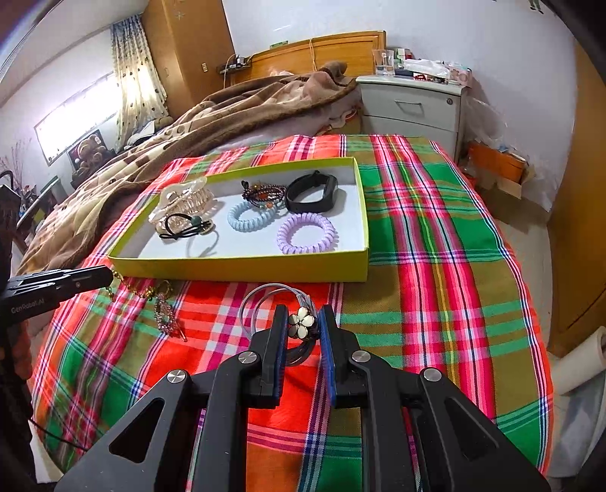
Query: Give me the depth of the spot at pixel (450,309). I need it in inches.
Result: Looks like 5.5in.
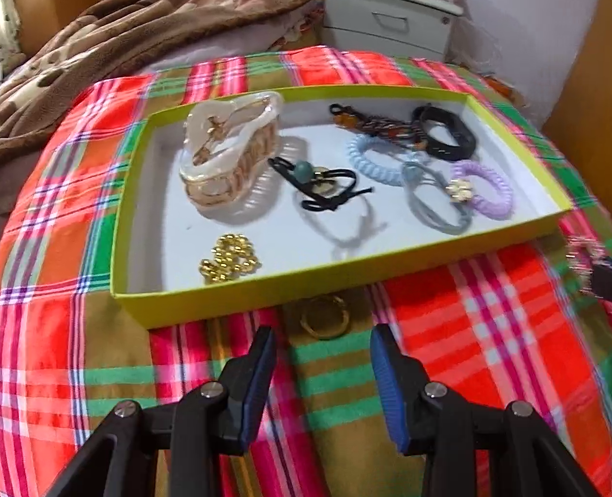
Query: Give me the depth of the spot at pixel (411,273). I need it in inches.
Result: Looks like 6.0in.
